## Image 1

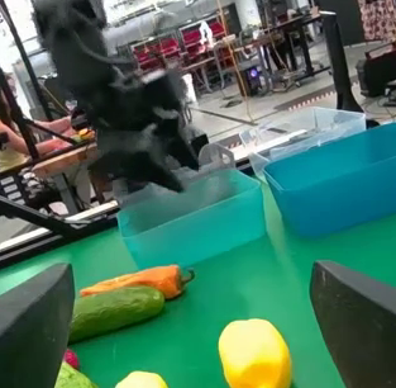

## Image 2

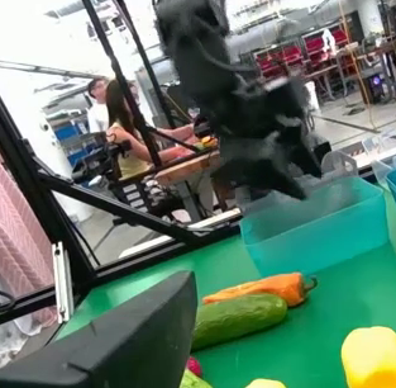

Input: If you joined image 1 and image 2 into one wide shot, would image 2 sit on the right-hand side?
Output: no
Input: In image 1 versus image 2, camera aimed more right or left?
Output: right
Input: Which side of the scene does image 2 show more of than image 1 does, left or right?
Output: left
